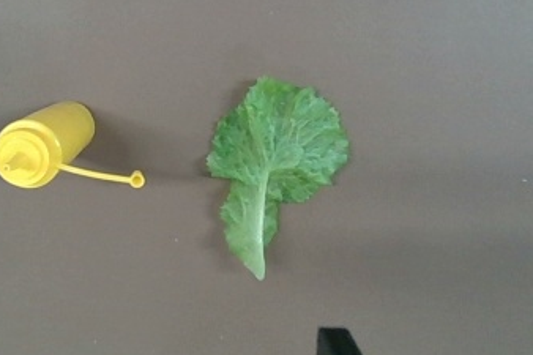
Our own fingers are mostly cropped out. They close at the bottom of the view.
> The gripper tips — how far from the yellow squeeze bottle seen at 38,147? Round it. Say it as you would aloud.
Twenty-six centimetres.
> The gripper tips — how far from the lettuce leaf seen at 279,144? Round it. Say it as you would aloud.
Thirty-nine centimetres.
